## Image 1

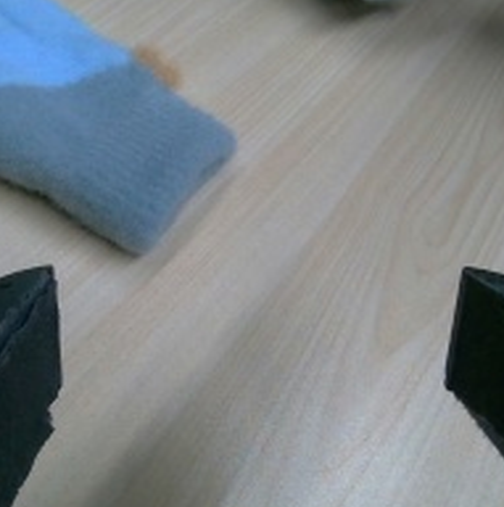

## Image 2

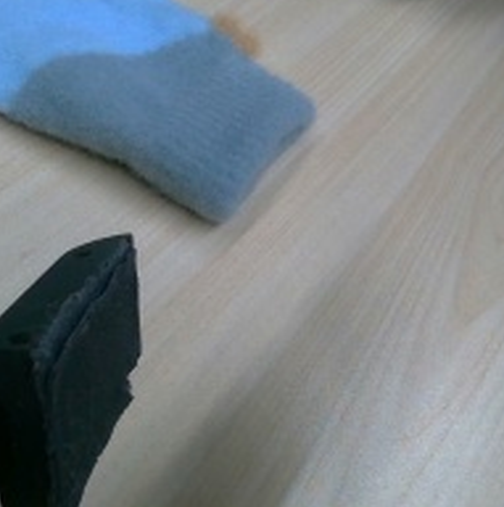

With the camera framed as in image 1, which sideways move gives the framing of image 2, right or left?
left

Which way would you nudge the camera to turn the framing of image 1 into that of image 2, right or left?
left

